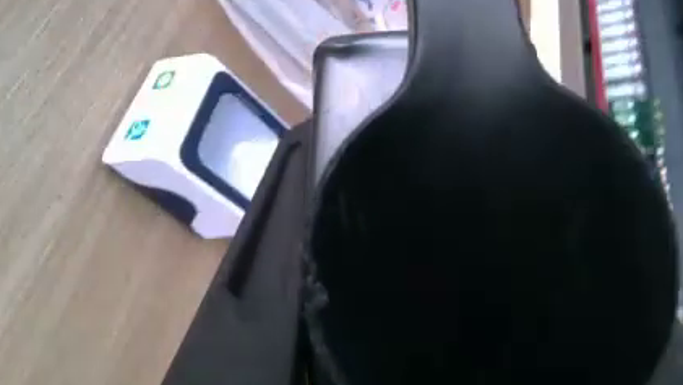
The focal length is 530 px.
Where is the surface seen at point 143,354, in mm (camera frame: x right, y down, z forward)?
(-133, 109, 366)

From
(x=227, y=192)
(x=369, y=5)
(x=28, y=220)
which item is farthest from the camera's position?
(x=369, y=5)

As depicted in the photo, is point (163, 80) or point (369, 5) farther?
point (369, 5)

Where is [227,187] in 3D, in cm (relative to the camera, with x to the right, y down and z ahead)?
(-7.8, -0.4, 37.1)

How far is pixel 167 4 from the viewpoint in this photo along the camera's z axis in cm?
40.3

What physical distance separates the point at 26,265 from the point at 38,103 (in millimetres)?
94

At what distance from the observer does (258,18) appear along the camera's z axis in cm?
49.5

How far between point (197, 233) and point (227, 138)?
89 millimetres

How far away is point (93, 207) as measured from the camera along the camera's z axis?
34.0 centimetres

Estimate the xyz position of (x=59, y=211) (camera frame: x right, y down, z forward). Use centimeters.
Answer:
(-16.7, 1.1, 31.9)

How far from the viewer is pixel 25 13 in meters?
0.307

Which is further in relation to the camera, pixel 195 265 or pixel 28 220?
pixel 195 265

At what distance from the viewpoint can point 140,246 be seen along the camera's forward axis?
0.369 m

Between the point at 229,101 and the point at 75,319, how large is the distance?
0.556 ft

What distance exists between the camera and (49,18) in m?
0.320

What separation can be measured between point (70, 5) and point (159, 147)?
0.106 metres

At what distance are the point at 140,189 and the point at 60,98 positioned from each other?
0.254 feet

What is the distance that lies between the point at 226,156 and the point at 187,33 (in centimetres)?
12.1

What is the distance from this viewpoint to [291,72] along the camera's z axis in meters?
0.521

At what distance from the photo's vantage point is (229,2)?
1.520 ft

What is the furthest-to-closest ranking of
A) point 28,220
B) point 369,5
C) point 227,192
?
point 369,5 → point 227,192 → point 28,220

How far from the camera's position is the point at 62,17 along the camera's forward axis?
0.327m

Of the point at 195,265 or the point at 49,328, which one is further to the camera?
the point at 195,265
